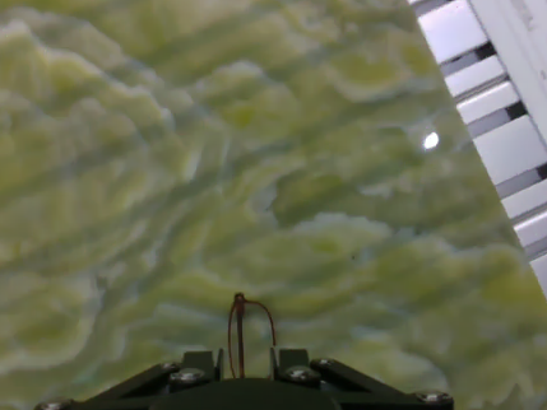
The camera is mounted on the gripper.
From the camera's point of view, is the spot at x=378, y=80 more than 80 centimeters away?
no
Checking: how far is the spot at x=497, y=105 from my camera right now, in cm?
34
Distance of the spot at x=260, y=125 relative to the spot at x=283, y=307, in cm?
11
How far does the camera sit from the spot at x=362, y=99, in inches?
13
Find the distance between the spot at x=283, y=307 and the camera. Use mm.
337
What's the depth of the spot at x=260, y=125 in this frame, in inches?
13
